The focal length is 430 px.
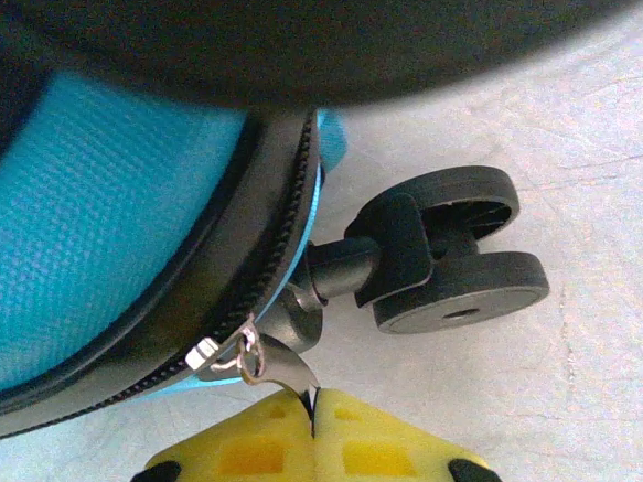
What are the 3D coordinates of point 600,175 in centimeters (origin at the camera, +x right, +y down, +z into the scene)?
(11.4, -2.6, 18.0)

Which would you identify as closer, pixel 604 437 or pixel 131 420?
pixel 604 437

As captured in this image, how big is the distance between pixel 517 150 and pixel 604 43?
6.3cm

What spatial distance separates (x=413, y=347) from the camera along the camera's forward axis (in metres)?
0.176

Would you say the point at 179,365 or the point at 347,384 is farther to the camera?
the point at 347,384

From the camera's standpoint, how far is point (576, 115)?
190mm

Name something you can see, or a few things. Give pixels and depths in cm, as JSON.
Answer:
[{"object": "wheel", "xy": [445, 250], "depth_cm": 13.4}]

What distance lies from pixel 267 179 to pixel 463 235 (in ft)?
0.288

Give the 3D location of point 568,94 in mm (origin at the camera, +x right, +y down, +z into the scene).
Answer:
(108, -64, 194)

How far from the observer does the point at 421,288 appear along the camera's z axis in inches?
4.97

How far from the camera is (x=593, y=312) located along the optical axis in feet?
0.540

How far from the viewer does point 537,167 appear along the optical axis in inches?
7.37

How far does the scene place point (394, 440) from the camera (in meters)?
0.070

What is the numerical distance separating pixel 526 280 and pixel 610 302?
63mm

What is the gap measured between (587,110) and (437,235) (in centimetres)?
10.8

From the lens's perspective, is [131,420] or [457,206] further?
[131,420]

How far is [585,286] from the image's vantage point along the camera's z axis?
168mm

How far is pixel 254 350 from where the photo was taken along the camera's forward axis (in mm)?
79
